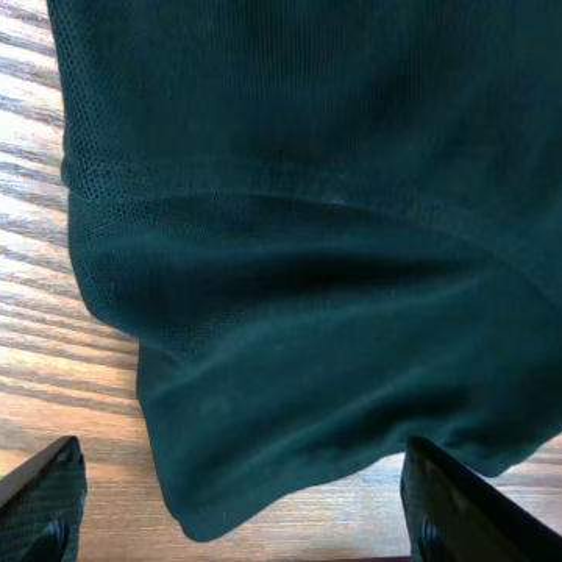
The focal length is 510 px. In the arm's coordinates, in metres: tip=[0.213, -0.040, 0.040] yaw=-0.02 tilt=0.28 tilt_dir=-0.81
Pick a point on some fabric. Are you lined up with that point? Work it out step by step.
Fabric: pixel (408, 194)
Spot straight below the gripper: (207, 300)
Offset right in the image ≈ 0.053 m
Offset up in the image ≈ 0.025 m
Image right, in the arm's axes = (cos(yaw), sin(yaw)) = (cos(-0.02), sin(-0.02)) = (1.000, -0.020)
Image up, in the arm's axes = (-sin(yaw), cos(yaw)) = (0.020, 1.000)
Move = offset right × image right + offset up × image up = 0.053 × (1.000, -0.020) + 0.025 × (0.020, 1.000) = (0.053, 0.024) m
New position = tip + move = (0.213, -0.040) + (0.053, 0.024) = (0.266, -0.016) m
Length of the move = √(0.053² + 0.024²) = 0.058 m
Lined up (within 0.02 m)? 0.058 ≥ 0.02, so no
